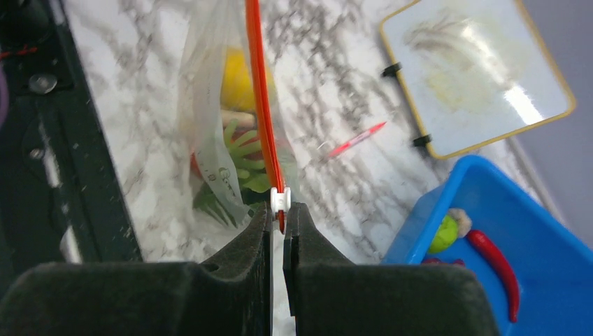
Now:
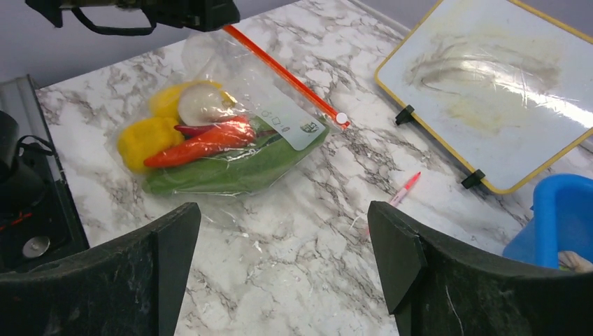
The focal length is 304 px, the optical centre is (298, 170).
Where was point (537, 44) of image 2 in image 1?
[514, 49]
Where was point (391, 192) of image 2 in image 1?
[358, 131]
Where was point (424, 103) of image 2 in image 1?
[410, 66]
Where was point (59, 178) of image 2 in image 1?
[62, 22]
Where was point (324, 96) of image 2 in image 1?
[329, 28]
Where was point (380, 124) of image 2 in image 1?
[369, 71]
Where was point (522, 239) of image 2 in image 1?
[435, 193]
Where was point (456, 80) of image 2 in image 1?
[444, 55]
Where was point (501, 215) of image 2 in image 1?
[429, 173]
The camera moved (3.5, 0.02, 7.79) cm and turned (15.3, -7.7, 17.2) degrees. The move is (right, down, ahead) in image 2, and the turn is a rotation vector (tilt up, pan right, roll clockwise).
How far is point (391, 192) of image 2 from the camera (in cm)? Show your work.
In image 1: (358, 131)
Lens distortion: small
Corrected for the turn = (358, 131) rotated by (-15.3, 7.7, -17.2) degrees = (398, 189)
Parallax in x = 398 - 391 = 7 px, too small to triangulate
Depth ≈ 44.0 cm
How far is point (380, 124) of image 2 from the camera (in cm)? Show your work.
In image 1: (369, 71)
Lens distortion: small
Corrected for the turn = (369, 71) rotated by (-15.3, 7.7, -17.2) degrees = (387, 131)
Parallax in x = 387 - 380 = 7 px, too small to triangulate
Depth ≈ 51.6 cm
